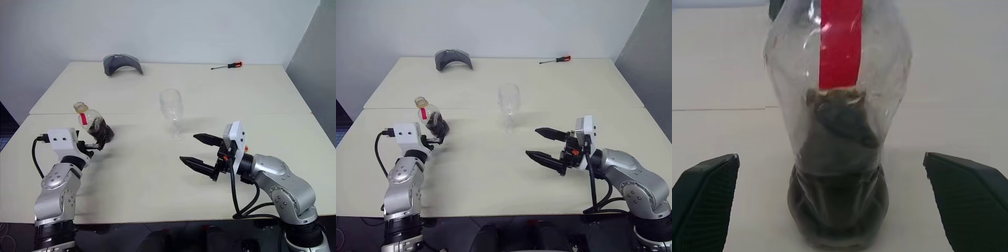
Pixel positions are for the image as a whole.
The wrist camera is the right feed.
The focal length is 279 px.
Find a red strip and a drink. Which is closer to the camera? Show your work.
Red strip: at (839, 24), depth ≈ 8.3 cm
Drink: at (837, 193), depth ≈ 11.8 cm
Compare the depths: 8.3 < 11.8
Answer: red strip
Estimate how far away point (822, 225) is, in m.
0.134
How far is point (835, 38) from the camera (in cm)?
8.5
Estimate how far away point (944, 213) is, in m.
0.089
